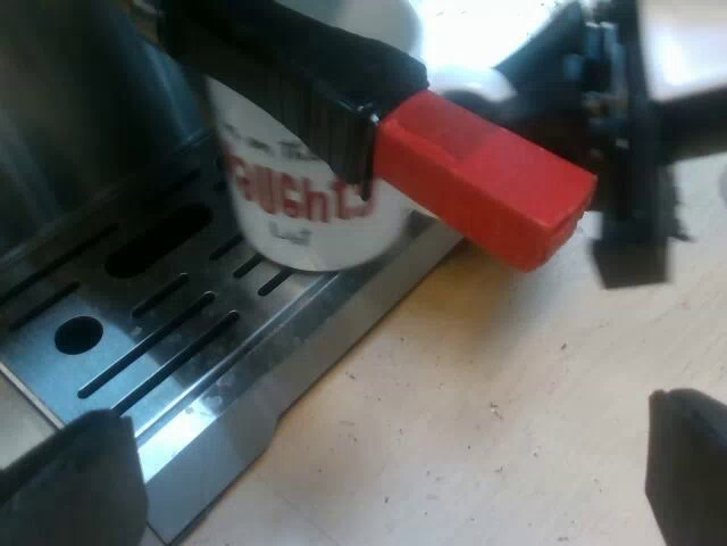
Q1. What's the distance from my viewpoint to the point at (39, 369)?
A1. 0.269m

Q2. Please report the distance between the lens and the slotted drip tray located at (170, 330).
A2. 0.283m

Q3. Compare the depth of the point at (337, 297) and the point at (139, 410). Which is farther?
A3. The point at (337, 297)

